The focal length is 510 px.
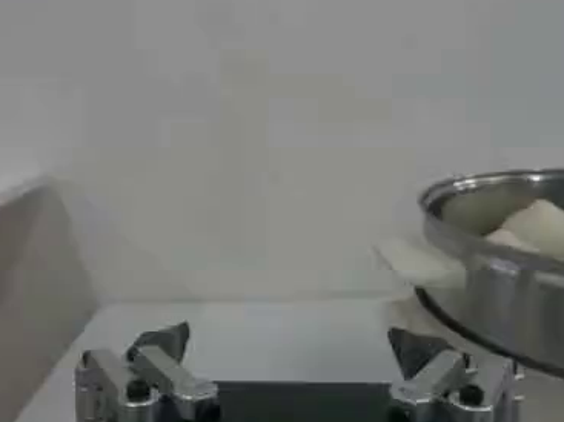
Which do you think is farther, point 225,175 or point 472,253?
point 225,175

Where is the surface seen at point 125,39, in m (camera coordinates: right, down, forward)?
(-0.209, -0.229, 0.666)

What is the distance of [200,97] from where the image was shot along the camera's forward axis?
686mm

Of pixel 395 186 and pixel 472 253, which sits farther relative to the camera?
pixel 395 186

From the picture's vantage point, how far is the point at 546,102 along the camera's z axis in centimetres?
67.6

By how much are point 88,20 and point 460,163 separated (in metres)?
0.536

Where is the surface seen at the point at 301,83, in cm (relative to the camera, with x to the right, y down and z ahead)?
(2.6, -17.0, 67.8)

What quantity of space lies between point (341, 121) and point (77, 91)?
1.197 feet

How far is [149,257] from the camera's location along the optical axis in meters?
0.754

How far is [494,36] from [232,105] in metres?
0.350

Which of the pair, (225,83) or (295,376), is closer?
(295,376)

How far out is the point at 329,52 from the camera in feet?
2.186

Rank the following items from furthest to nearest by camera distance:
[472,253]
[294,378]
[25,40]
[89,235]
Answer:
[89,235] → [25,40] → [294,378] → [472,253]

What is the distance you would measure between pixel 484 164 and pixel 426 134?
9.2 centimetres

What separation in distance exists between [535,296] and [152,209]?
0.554 metres

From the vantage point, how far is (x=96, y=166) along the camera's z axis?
2.347ft

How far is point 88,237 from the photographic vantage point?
747 millimetres

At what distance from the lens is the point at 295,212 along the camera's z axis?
729 millimetres

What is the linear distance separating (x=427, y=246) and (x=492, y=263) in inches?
2.56

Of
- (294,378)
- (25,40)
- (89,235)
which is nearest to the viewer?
(294,378)

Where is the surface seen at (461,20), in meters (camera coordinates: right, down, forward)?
(0.229, -0.243, 0.651)

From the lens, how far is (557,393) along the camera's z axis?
301 millimetres

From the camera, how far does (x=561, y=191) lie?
499mm
